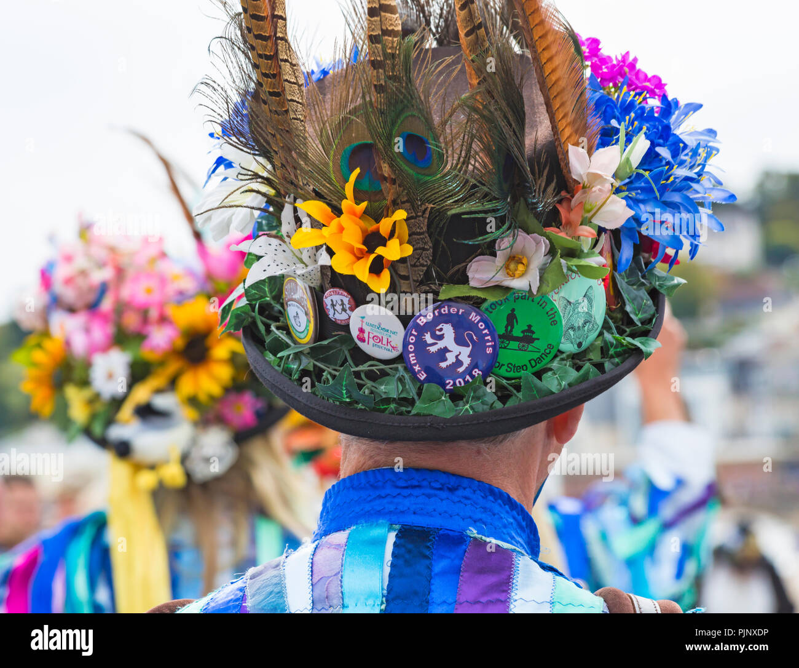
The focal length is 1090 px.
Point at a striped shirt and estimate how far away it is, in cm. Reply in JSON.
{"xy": [410, 555], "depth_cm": 68.4}
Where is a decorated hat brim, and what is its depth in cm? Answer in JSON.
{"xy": [436, 423], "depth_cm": 69.8}
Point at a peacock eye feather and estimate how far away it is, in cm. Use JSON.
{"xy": [357, 159], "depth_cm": 69.0}
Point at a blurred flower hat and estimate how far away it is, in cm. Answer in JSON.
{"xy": [141, 354], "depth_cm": 133.0}
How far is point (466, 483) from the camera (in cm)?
71.1
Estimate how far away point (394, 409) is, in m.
0.708
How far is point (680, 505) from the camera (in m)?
1.324
